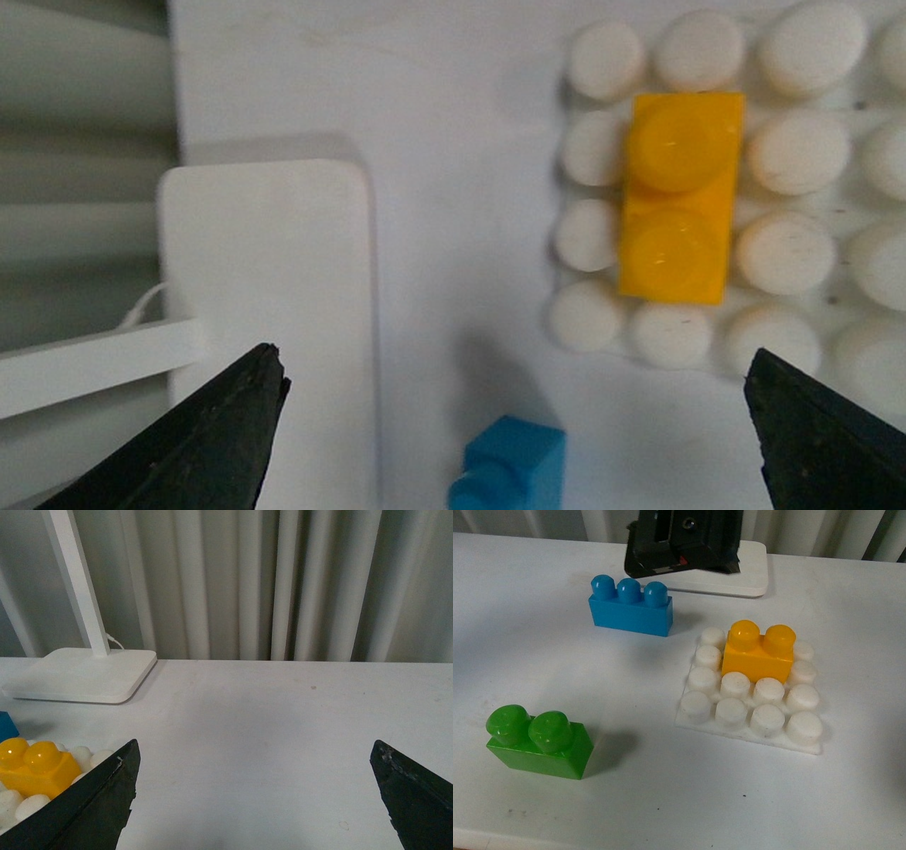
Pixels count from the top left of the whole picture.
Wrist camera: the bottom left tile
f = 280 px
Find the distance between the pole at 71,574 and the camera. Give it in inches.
Around 17.3 in.
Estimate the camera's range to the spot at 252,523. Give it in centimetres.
Around 44.3 cm.
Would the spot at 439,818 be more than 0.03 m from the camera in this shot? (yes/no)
Yes.
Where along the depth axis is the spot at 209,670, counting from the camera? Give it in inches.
Around 20.5 in.
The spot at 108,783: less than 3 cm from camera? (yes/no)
No.
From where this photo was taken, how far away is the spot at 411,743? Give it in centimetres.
Around 34.8 cm.
